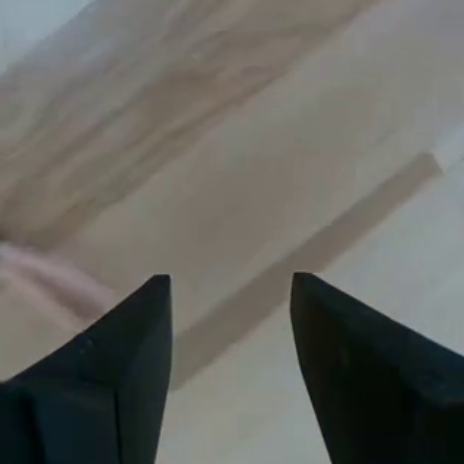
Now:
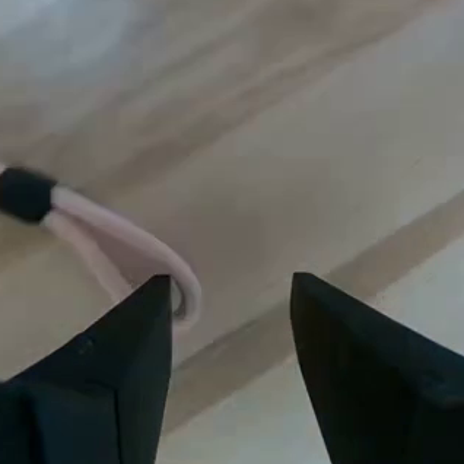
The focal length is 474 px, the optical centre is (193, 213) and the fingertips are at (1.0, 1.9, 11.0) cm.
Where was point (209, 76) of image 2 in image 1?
[116, 138]
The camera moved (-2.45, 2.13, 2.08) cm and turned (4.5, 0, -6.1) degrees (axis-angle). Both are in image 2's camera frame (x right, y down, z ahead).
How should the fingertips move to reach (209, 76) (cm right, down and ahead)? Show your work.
Same point in image 1: (116, 138)
Lens distortion: small
Without the rotation = (116, 138) rotated by (-4.5, 0, 6.1) degrees = (123, 168)
Disparity in y = 168 - 76 = 92 px
Pixels from centre = 168 - 213 = -45 px
Depth = (focal length × move down - pixels from centre × move ahead) / disparity = (474 × 2.13 - (-45) × 2.08) / 92 = (1009.62 - (-93.6)) / 92 = 1103.22 / 92 = 12.0 cm
Right of the camera = (x - centre x) × depth / focal length = (209 - 193) × 12.0 / 474 = 0.4 cm
Down from the camera = (y - centre y) × depth / focal length = (76 - 213) × 12.0 / 474 = -3.5 cm
Offset = (right, down, depth) - fingertips = (0.4, -3.5, 12.0) - (1.0, 1.9, 11.0) = (-0.6, -5.4, 1.0) cm
Between the fingers? no
